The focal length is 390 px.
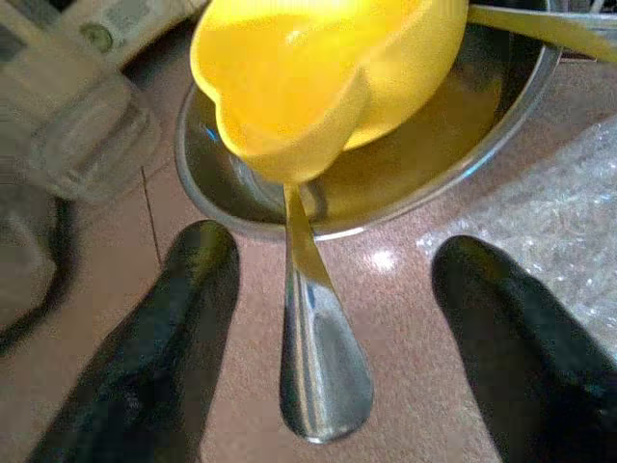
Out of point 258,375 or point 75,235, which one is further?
point 75,235

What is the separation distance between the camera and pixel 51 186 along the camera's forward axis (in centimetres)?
22.6

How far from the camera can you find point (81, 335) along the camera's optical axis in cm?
20.6

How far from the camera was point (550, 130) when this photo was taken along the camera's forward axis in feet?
0.44

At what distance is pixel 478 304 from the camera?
0.08 metres

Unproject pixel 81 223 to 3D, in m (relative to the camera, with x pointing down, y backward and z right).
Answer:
(-0.005, -0.245, -0.146)

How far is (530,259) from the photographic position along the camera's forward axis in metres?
0.11

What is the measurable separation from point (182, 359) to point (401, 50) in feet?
0.33

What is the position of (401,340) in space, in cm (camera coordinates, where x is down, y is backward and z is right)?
(3.6, -13.0, 2.9)

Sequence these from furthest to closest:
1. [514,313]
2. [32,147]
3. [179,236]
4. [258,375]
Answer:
1. [32,147]
2. [258,375]
3. [179,236]
4. [514,313]

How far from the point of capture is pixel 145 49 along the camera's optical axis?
0.28 meters

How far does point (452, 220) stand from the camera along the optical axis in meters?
0.13

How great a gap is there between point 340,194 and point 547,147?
7.4cm

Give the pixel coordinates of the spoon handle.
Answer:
[318,358]

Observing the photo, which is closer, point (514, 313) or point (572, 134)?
point (514, 313)

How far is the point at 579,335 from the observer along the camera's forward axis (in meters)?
0.06

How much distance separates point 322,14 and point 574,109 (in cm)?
12.0

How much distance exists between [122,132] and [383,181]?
170 millimetres
